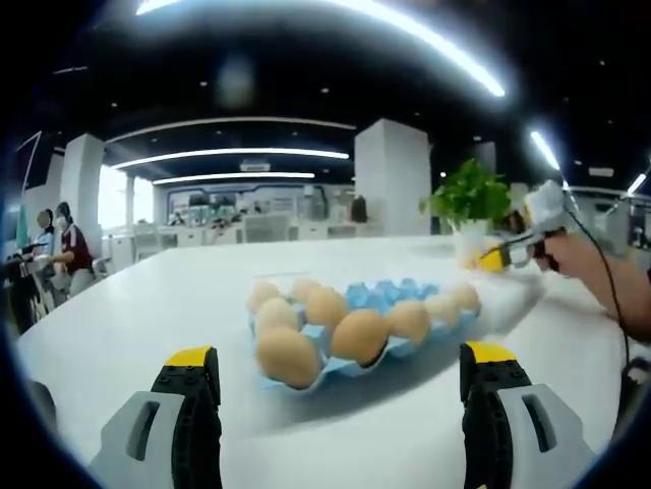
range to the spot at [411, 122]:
3.29m
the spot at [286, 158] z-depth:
5.13m
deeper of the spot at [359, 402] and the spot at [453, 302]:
The spot at [453, 302]
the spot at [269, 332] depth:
0.13m
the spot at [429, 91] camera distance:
2.31m
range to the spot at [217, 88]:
2.02m
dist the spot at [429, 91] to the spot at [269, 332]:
3.49m
